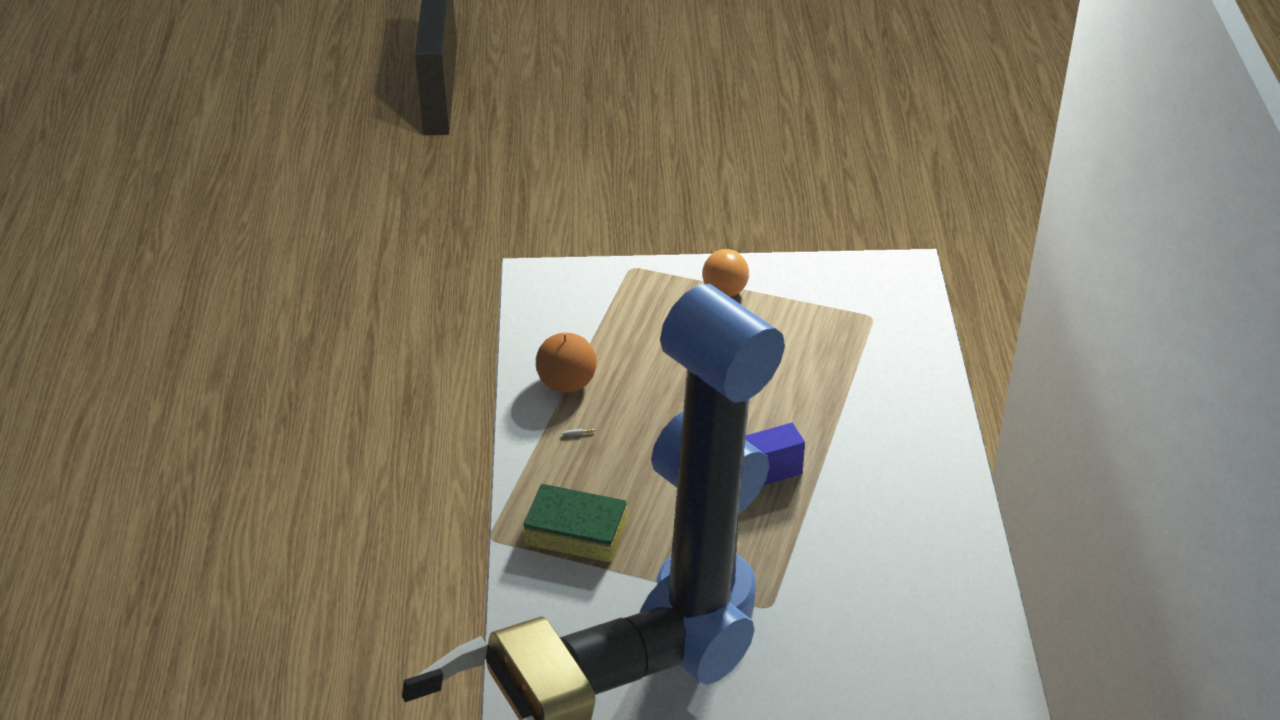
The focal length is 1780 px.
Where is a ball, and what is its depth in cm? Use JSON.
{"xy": [726, 271], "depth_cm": 208.8}
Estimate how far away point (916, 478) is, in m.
1.904
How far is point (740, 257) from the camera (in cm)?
210.2
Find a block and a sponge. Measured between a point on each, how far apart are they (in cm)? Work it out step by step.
Block: at (780, 451), depth ≈ 187.2 cm
Sponge: at (575, 522), depth ≈ 181.4 cm
Gap in the image plane ≈ 22.5 cm
Depth gap = 187.2 - 181.4 = 5.8 cm
Distance = √(gap in the image plane² + depth gap²) = √(22.5² + 5.8²) = 23.2 cm
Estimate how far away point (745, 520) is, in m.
1.860
